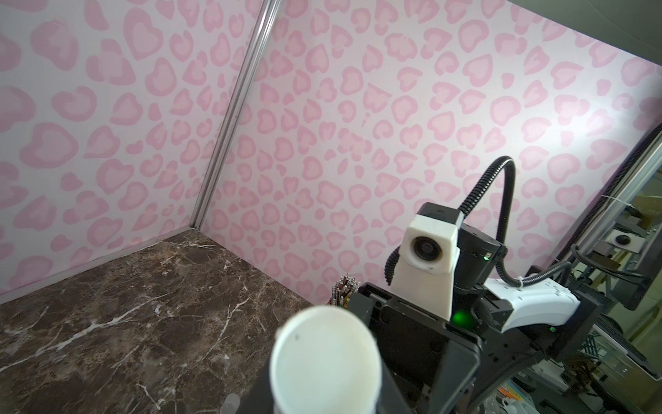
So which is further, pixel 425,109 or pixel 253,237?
Pixel 253,237.
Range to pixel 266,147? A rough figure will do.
~75 centimetres.
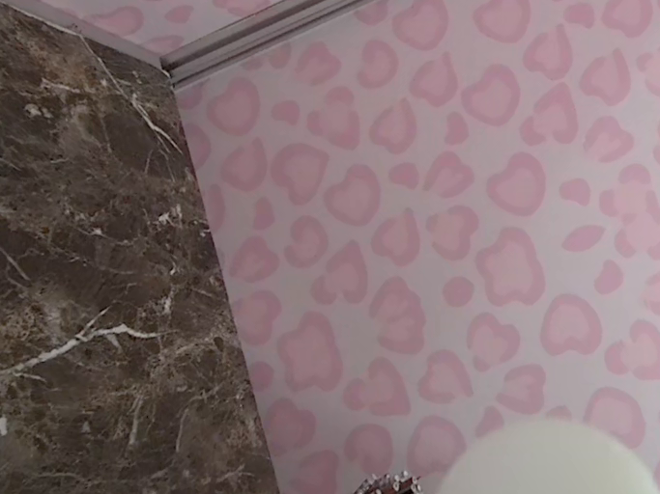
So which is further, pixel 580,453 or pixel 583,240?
Pixel 583,240.
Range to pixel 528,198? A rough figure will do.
~75 centimetres.
